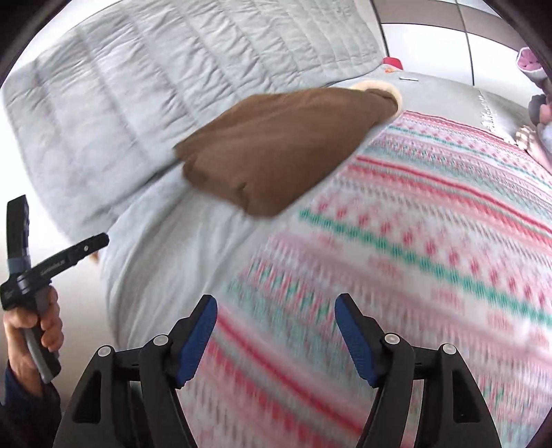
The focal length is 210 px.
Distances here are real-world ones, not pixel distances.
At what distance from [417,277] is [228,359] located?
0.597 ft

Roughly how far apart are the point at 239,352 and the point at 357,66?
1.202 m

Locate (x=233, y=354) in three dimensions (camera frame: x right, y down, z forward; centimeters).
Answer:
(-3.9, 10.3, 16.9)

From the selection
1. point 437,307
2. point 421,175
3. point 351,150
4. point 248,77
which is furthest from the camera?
point 248,77

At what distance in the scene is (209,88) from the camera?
16.39 inches

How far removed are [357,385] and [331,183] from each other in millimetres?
233

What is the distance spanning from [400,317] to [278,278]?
11.9cm

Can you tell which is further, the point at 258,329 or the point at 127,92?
the point at 127,92

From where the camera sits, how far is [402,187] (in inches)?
8.74

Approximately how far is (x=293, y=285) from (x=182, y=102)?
477mm

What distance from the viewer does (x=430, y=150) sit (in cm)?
24.7

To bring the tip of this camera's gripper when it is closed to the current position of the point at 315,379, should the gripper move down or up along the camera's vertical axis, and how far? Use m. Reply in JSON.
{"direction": "down", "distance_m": 0.070}

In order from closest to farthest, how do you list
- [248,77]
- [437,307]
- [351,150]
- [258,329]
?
[437,307]
[258,329]
[351,150]
[248,77]

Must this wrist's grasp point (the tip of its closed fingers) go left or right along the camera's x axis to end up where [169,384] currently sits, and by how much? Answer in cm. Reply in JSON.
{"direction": "left", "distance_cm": 3.7}

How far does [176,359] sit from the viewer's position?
0.063 metres

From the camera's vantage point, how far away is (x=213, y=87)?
1.380ft

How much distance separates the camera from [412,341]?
125 mm

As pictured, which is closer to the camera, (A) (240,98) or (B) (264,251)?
(B) (264,251)

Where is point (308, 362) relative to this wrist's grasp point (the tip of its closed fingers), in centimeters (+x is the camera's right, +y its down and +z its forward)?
(2.3, 6.0, 1.8)

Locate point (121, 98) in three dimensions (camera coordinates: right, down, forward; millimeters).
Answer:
(-347, -317, 297)

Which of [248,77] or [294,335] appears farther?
[248,77]

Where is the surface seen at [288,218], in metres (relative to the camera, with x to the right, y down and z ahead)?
(0.013, -0.026, 0.256)

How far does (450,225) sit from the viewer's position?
169 mm

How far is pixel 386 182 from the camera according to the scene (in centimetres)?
23.6

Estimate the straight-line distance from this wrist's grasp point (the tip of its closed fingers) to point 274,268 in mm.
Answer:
88

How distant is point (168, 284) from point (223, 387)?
16.2cm

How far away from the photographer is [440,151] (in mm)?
239
